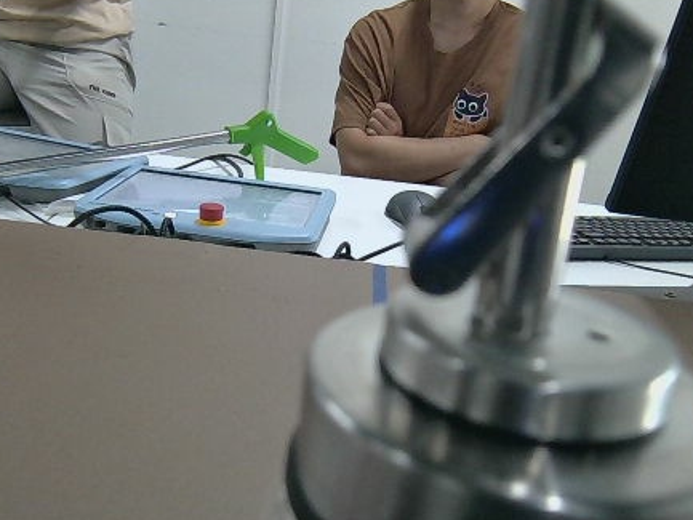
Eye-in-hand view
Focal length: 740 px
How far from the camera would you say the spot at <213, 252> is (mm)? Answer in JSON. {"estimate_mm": 575}
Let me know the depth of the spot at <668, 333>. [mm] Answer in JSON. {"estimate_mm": 537}
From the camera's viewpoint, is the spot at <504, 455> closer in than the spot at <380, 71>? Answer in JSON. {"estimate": true}
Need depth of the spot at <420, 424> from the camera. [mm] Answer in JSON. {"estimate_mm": 77}
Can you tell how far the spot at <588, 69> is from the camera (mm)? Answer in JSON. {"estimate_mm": 74}
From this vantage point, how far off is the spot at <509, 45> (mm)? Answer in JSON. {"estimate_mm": 1472}
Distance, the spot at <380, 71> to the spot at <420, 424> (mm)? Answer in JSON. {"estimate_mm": 1474}
